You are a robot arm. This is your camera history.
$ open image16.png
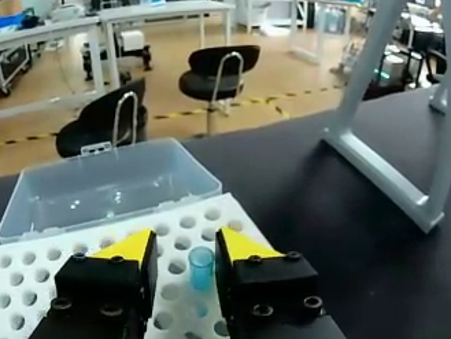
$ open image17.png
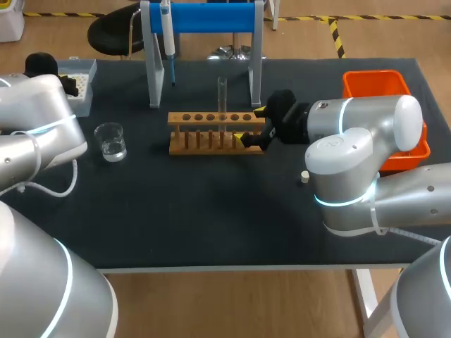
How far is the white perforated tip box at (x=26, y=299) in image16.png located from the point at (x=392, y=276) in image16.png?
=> About 225 millimeters, straight-line.
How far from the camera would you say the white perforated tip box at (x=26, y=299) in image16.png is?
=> About 92 millimeters from the camera.
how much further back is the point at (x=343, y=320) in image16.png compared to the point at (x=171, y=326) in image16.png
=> The point at (x=343, y=320) in image16.png is 61 millimeters farther back.
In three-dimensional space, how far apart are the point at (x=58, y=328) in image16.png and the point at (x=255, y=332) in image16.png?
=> 57 millimeters
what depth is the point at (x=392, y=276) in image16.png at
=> Its depth is about 182 millimeters.
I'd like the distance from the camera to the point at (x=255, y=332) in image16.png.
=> Approximately 77 millimeters.
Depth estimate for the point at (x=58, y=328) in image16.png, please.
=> It's 67 millimeters away.
